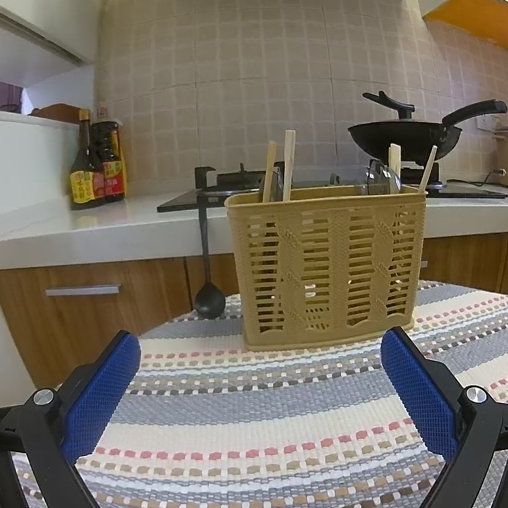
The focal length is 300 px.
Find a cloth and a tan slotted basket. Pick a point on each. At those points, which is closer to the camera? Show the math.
Cloth: pixel (227, 454), depth ≈ 17.0 cm
Tan slotted basket: pixel (328, 263), depth ≈ 25.7 cm
Compare the depths: 17.0 < 25.7
Closer: cloth
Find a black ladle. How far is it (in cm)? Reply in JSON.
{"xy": [211, 301], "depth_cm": 34.7}
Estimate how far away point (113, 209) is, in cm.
58.6
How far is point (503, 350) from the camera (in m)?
0.216
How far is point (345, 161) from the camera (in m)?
0.955
